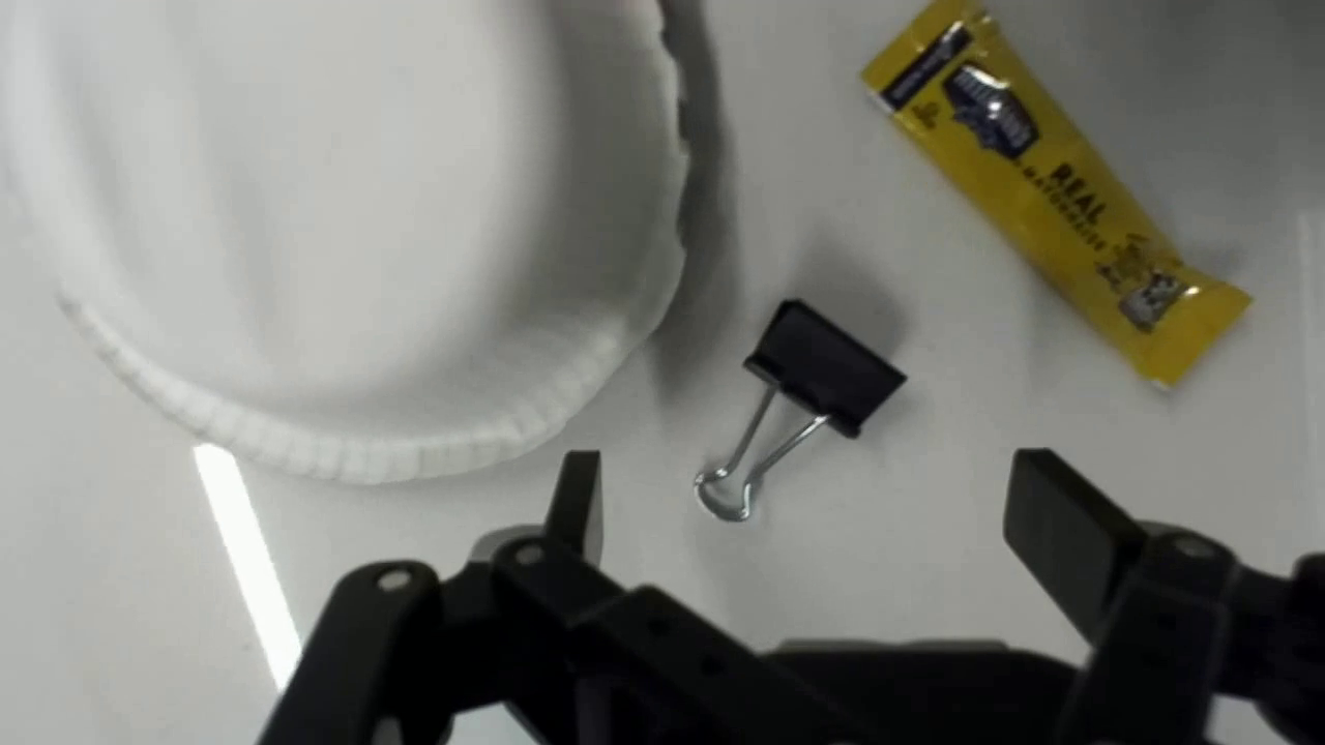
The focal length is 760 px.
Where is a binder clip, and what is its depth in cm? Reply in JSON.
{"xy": [812, 363], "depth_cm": 17.8}
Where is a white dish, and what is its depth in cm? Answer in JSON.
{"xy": [347, 189], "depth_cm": 13.5}
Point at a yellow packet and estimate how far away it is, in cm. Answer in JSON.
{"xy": [959, 91], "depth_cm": 17.3}
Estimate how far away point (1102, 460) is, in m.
0.20
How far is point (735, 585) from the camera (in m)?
0.20
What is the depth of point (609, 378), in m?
0.17
